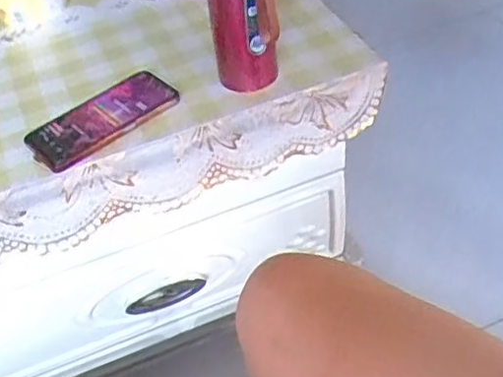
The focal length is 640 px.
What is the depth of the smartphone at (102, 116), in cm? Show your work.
Edges: (34, 159), (169, 84)
Physical span parallel to the image plane ≈ 16.9 cm
Span in pixels = √((169 - 34)² + (159 - 84)²) = 154 px
Distance = focal length · physical span / span in pixels = 640 · 16.9 / 154 = 70.2 cm
